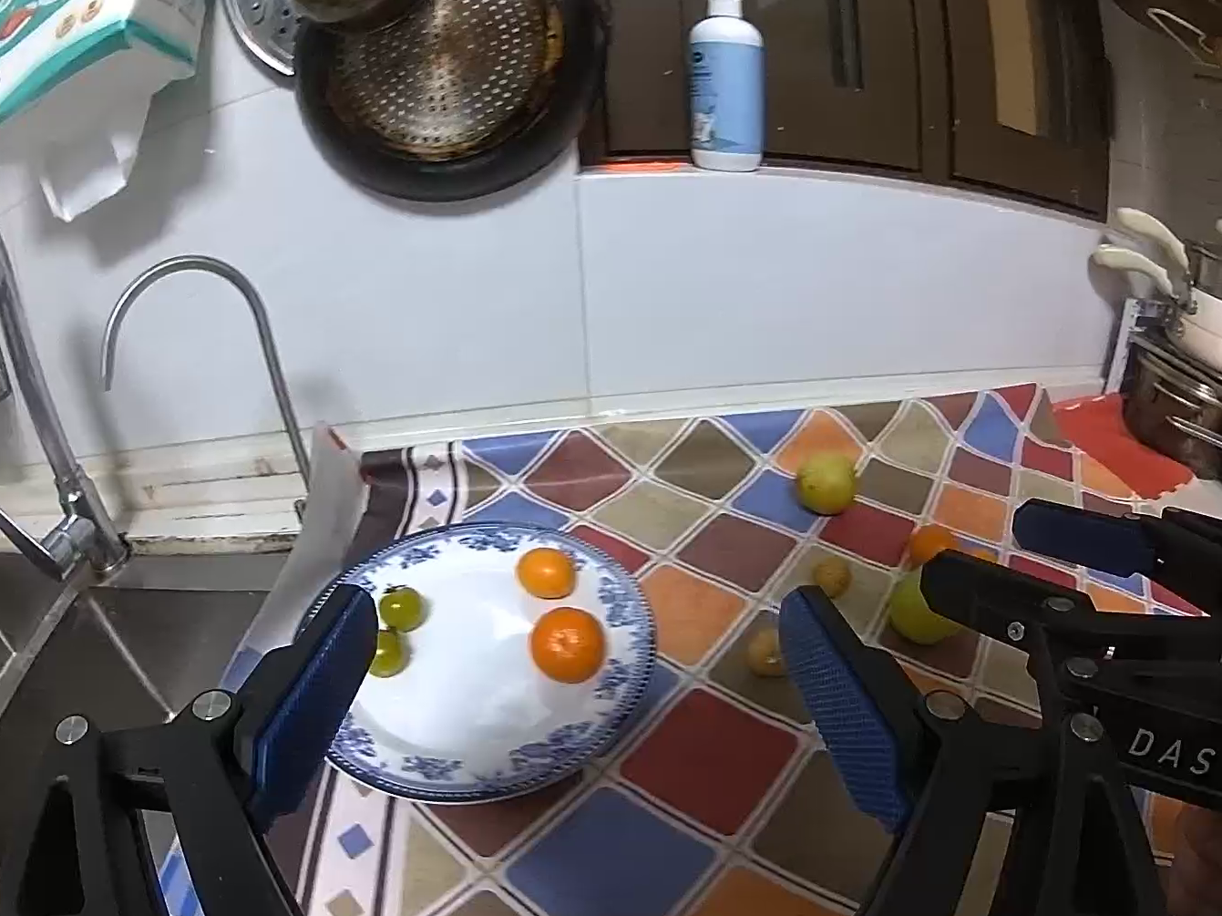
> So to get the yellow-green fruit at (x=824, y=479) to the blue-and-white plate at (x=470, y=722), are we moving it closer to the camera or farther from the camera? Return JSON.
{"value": "closer"}
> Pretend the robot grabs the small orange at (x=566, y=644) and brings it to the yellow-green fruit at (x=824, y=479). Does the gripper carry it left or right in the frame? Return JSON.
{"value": "right"}
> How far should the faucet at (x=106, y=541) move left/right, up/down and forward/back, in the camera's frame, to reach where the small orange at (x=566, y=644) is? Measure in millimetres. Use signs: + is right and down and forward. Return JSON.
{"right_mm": 446, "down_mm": 7, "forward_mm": -116}
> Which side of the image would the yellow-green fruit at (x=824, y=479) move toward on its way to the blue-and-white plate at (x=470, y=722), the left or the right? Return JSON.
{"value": "left"}
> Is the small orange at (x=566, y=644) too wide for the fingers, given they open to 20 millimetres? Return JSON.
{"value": true}
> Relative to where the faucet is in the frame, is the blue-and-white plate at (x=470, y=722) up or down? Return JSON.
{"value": "down"}
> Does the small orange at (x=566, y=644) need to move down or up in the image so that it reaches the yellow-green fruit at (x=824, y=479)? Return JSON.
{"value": "up"}
